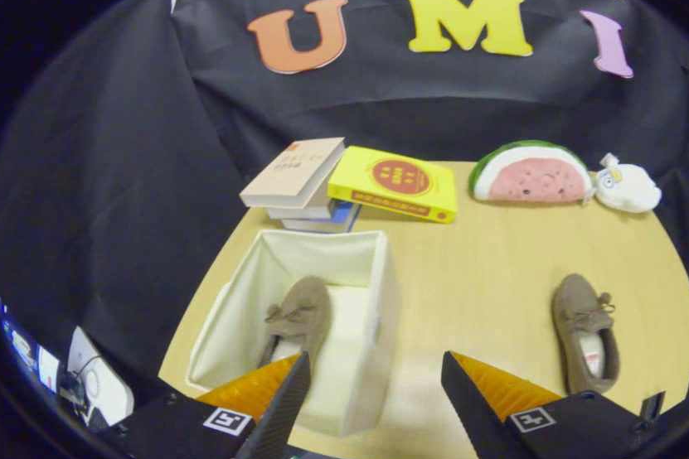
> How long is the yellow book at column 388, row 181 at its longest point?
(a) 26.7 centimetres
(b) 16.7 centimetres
(a) 26.7 centimetres
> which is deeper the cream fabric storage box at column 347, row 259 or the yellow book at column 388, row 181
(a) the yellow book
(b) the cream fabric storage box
(a) the yellow book
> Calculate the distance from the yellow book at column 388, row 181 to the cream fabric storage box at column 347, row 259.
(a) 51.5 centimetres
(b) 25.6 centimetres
(b) 25.6 centimetres
